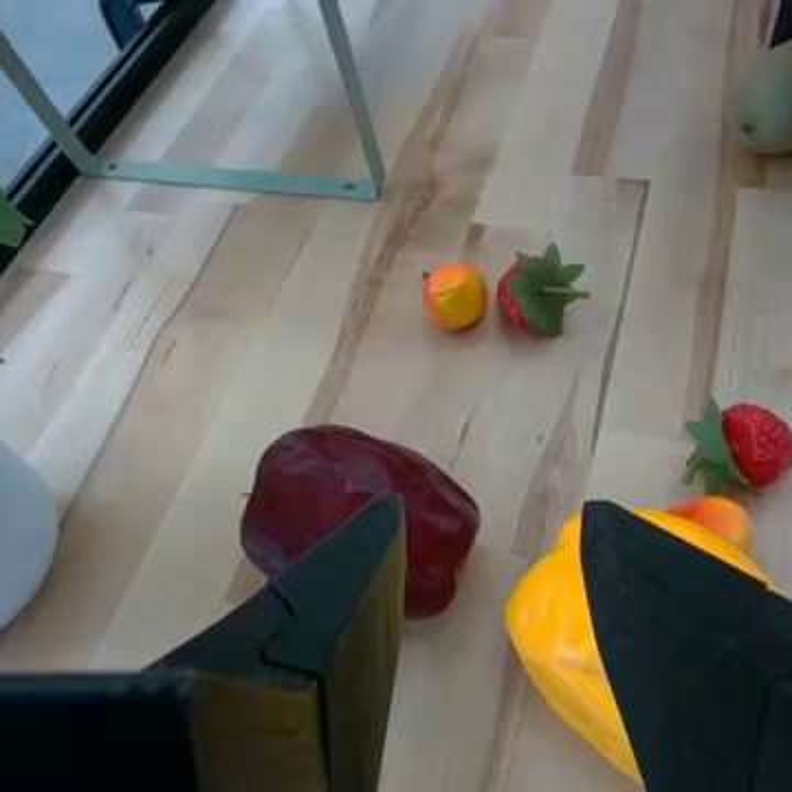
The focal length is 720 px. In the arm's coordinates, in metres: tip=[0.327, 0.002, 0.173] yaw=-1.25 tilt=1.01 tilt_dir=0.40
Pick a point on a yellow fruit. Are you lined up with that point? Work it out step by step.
Yellow fruit: pixel (564, 634)
Spot straight below the gripper: (517, 754)
Error right in the picture ≈ 0.016 m
Error up in the picture ≈ 0.019 m
Picture right, in the arm's axes = (cos(yaw), sin(yaw)) = (cos(-1.25), sin(-1.25)) = (0.315, -0.949)
Picture up, in the arm's axes = (-sin(yaw), cos(yaw)) = (0.949, 0.315)
Move = error right * picture right + error up * picture up = 0.016 * (0.315, -0.949) + 0.019 * (0.949, 0.315) = (0.023, -0.009) m
New position = tip + move = (0.327, 0.002) + (0.023, -0.009) = (0.350, -0.007) m
Distance to move = sqrt(0.023^2 + (-0.009)^2) = 0.025 m
Lined up (within 0.02 m)? 0.025 >= 0.02, so no
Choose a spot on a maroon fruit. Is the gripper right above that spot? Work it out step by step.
Maroon fruit: pixel (320, 480)
Spot straight below the gripper: (517, 754)
Error right in the picture ≈ -0.061 m
Error up in the picture ≈ 0.074 m
Picture right, in the arm's axes = (cos(yaw), sin(yaw)) = (cos(-1.25), sin(-1.25)) = (0.315, -0.949)
Picture up, in the arm's axes = (-sin(yaw), cos(yaw)) = (0.949, 0.315)
Move = error right * picture right + error up * picture up = -0.061 * (0.315, -0.949) + 0.074 * (0.949, 0.315) = (0.051, 0.081) m
New position = tip + move = (0.327, 0.002) + (0.051, 0.081) = (0.378, 0.083) m
Distance to move = sqrt(0.051^2 + 0.081^2) = 0.096 m
Lined up (within 0.02 m)? 0.096 >= 0.02, so no
